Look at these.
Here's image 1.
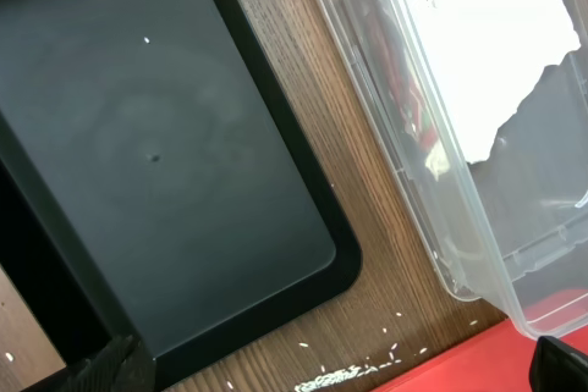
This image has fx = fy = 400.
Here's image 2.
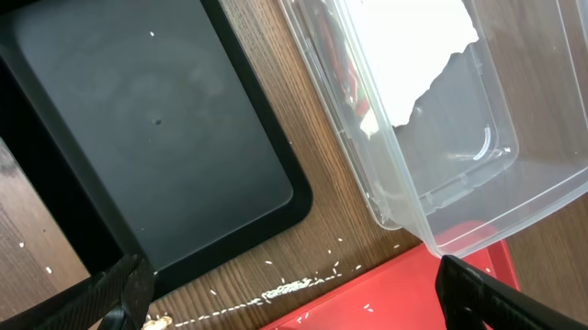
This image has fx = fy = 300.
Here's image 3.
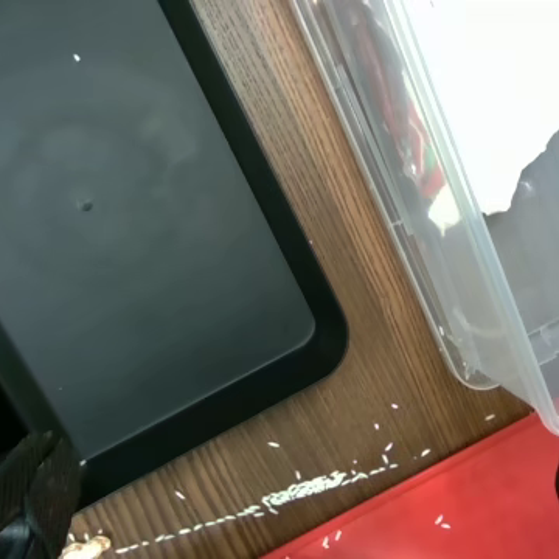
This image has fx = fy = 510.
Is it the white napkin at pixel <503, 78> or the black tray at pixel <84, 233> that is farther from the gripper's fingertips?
The white napkin.
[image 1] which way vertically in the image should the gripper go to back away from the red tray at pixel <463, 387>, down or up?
Up.
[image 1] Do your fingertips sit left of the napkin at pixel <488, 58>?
Yep.
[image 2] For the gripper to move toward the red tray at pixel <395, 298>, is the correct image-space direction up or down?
Down.
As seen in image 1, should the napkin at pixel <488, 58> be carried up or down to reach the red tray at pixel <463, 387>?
Down.
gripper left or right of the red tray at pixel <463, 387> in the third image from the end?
Left.
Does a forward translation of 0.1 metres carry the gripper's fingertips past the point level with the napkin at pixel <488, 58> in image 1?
Nope.
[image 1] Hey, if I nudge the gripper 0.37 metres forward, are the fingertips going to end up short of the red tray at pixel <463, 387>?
Nope.
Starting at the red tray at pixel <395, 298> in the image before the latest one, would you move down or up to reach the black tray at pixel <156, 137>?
Up.
